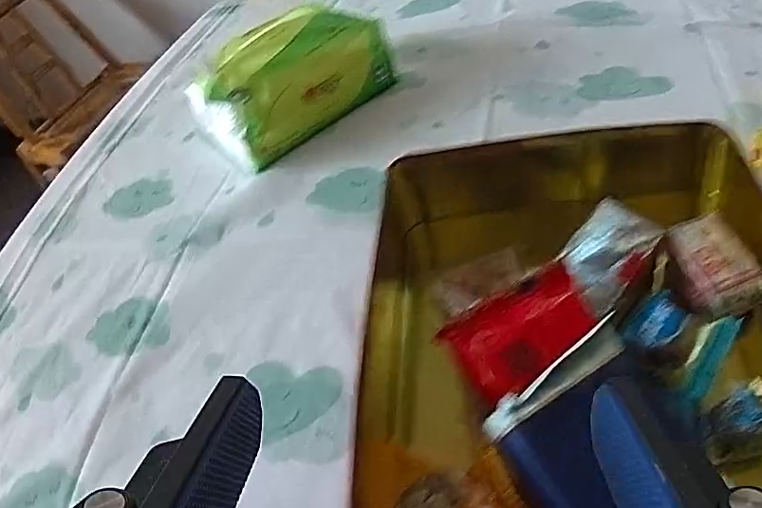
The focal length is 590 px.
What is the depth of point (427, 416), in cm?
24.1
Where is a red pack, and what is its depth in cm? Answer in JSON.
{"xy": [511, 337], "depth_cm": 21.7}
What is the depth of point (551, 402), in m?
0.19
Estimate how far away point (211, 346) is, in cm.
29.1
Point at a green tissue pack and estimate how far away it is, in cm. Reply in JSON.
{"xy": [284, 80], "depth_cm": 37.9}
